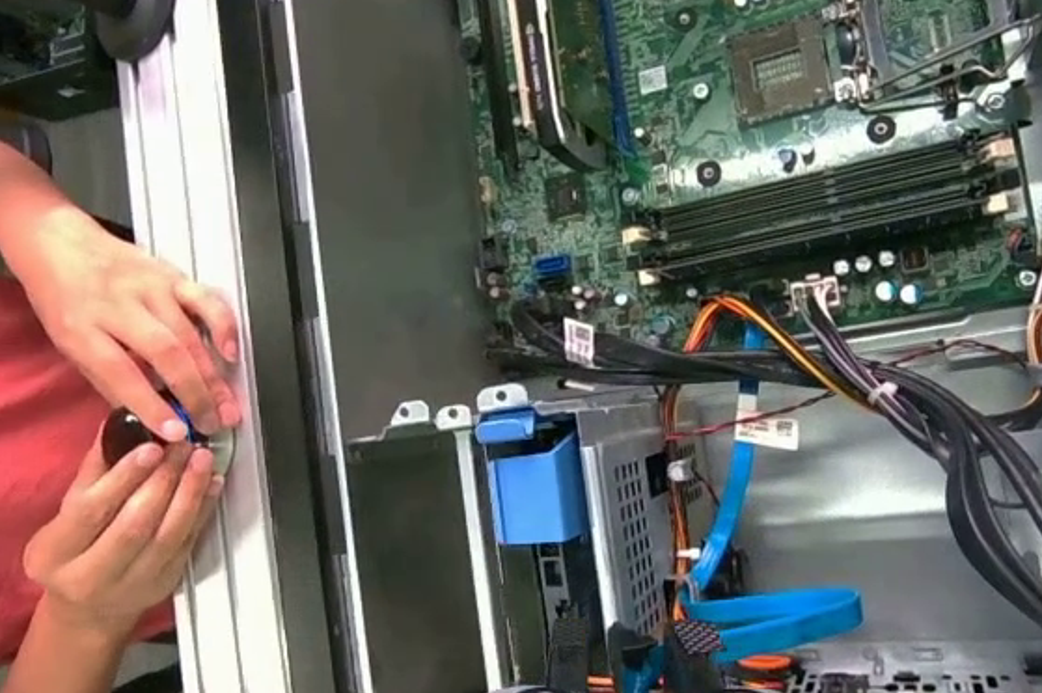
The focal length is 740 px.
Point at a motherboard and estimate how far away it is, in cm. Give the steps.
Position in the image: (765, 108)
Edges: (475, 138), (1024, 103)
Size in pixels = √((1024 − 475)² + (138 − 103)²) = 550 px
Physical size ≈ 25.4 cm
Depth = focal length × physical size / size in pixels = 740 × 25.4 / 550 = 34.2 cm
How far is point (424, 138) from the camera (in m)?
0.340
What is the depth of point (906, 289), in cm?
30.2
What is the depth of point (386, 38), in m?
0.316
